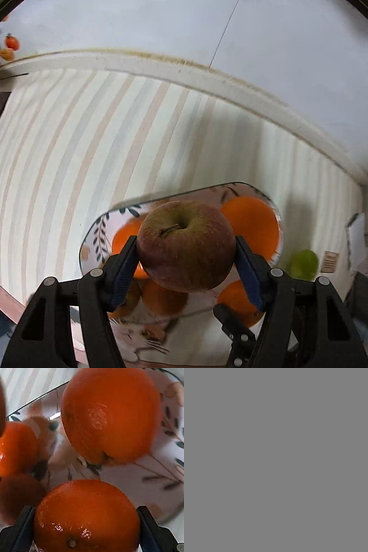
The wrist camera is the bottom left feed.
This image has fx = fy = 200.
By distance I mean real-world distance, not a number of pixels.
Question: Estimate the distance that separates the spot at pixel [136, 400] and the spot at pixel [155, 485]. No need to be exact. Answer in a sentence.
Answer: In the real scene, the spot at pixel [136, 400] and the spot at pixel [155, 485] are separated by 8 centimeters, point to point.

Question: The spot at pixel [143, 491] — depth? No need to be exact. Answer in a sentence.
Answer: The spot at pixel [143, 491] lies at roughly 16 centimeters from the camera.

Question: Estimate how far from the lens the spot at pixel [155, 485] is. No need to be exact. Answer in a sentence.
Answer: The spot at pixel [155, 485] sits 16 centimeters from the camera.

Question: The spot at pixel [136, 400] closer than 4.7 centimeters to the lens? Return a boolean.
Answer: false

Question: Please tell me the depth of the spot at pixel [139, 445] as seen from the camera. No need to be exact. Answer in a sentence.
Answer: The spot at pixel [139, 445] has a depth from the camera of 12 centimeters.

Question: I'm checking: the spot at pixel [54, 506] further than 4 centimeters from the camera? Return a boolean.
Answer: true

